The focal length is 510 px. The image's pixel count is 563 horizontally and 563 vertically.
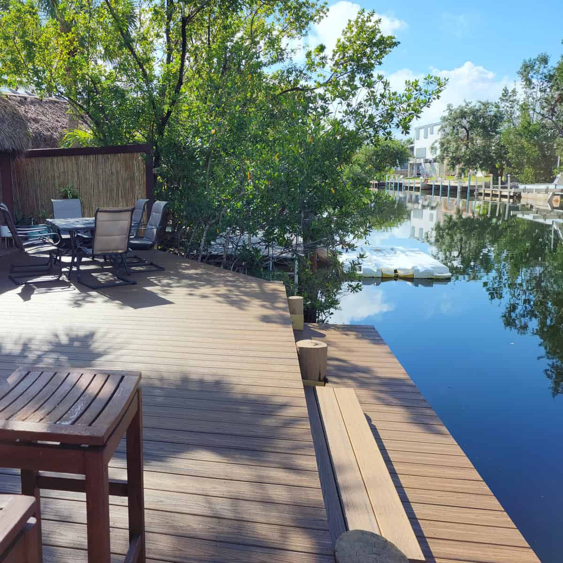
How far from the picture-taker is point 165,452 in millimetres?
2311

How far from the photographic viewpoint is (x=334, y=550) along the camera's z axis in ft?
5.52

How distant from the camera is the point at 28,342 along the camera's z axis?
373cm

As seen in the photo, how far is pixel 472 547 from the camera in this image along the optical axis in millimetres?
2539

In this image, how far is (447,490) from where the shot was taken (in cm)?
308

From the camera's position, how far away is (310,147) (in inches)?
290

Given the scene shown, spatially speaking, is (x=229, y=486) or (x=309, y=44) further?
(x=309, y=44)

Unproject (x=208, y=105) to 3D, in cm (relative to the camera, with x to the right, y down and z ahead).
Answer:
(-122, -295, 863)

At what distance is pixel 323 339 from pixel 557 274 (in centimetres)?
1147

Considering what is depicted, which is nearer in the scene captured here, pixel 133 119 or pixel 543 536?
pixel 543 536

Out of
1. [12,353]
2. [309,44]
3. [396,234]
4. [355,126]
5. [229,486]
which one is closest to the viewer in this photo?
[229,486]

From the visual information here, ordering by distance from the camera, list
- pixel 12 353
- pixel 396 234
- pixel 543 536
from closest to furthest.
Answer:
pixel 12 353 < pixel 543 536 < pixel 396 234

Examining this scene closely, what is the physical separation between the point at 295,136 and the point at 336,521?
6.07m

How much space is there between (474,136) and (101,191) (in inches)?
1581

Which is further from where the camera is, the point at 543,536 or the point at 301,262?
the point at 301,262

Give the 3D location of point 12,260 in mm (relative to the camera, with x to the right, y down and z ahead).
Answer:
(-3876, -301, 7410)

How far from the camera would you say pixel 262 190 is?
24.7 feet

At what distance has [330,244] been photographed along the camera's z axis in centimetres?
779

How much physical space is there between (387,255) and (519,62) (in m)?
30.1

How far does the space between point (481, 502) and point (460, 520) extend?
27 cm

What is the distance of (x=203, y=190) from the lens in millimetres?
8125

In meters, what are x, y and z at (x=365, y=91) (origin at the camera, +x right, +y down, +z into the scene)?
(1.28, -2.89, 7.84)

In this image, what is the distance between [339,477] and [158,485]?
923 mm
